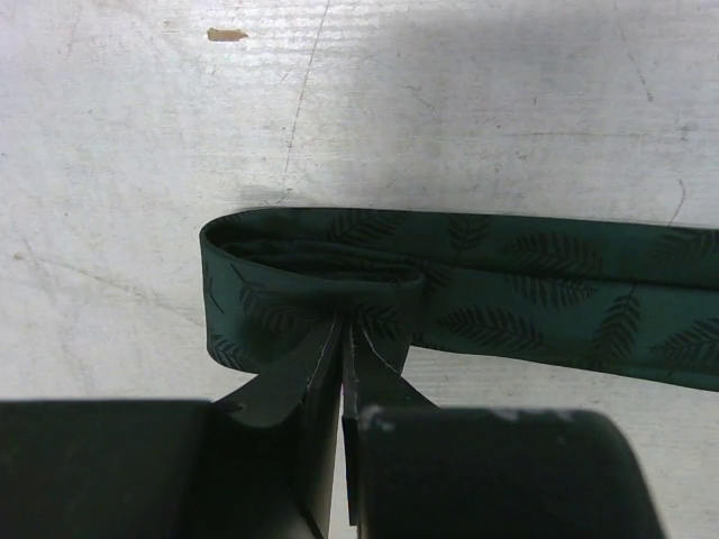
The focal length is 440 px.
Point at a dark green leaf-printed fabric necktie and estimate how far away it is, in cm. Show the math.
Pixel: (618, 298)
Edges: (457, 351), (463, 214)
Size in the image = sqrt((463 - 457)**2 + (351 - 214)**2) = 137 px
True size ~ 5.1 cm
Distance from the camera = focal length * true size / size in the image = 440 * 5.1 / 137 = 16.4 cm
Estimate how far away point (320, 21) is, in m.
0.133
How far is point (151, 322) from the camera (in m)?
0.185
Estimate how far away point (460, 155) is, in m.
0.146
